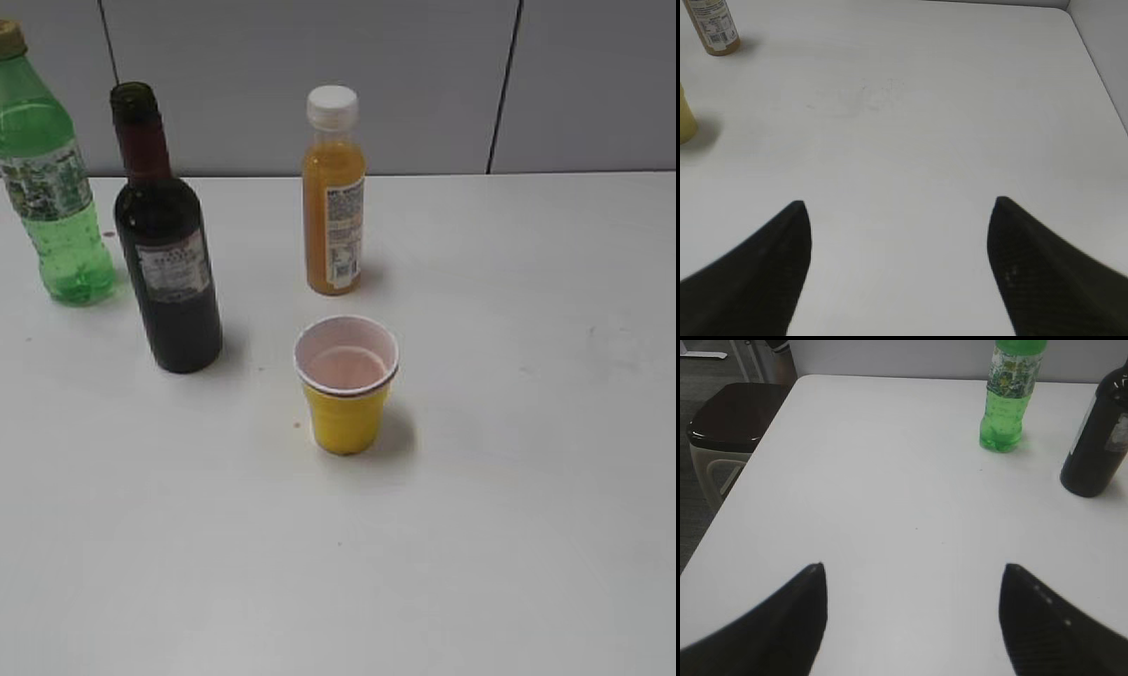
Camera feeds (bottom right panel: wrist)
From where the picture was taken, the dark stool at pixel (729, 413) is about 77 cm away.
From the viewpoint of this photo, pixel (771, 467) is 46 cm away.
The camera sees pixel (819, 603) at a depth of 11 cm.
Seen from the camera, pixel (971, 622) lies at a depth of 32 cm.
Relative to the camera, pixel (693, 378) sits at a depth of 193 cm.
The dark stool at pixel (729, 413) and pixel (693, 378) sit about 148 cm from each other.
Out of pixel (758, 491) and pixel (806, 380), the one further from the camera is pixel (806, 380).
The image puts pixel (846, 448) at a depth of 48 cm.
